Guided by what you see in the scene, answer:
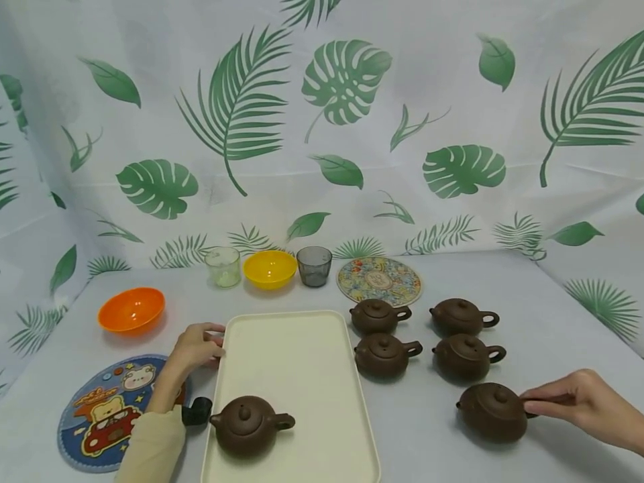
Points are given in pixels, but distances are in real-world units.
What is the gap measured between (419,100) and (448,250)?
40.3 centimetres

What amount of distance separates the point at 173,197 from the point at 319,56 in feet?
1.248

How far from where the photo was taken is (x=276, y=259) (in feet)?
2.244

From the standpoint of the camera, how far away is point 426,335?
584mm

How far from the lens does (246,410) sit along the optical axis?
400 mm

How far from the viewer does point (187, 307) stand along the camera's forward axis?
626 mm

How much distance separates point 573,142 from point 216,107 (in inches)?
24.32

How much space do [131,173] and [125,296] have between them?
0.253 meters

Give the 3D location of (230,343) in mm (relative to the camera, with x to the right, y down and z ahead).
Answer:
(-157, 193, 543)

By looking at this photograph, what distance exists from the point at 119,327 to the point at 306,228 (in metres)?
0.417

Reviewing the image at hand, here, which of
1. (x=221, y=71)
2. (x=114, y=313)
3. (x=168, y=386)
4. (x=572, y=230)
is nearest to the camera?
(x=168, y=386)

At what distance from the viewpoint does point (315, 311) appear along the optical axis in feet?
2.015

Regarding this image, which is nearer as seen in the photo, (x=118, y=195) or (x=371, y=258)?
(x=118, y=195)

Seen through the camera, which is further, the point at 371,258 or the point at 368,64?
the point at 371,258

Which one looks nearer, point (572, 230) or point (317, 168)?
point (317, 168)

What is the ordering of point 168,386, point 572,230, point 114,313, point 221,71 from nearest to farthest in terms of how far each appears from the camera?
point 168,386 < point 221,71 < point 114,313 < point 572,230

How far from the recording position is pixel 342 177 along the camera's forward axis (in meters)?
0.618

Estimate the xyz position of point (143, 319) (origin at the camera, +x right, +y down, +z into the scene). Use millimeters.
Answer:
(-330, 161, 574)

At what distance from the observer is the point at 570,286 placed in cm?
68.3

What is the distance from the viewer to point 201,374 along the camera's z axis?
50.6 centimetres

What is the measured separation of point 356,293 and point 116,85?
0.576m

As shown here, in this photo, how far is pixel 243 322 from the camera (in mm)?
574

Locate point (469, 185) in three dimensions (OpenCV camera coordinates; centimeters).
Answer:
(28.5, -12.1, 65.5)
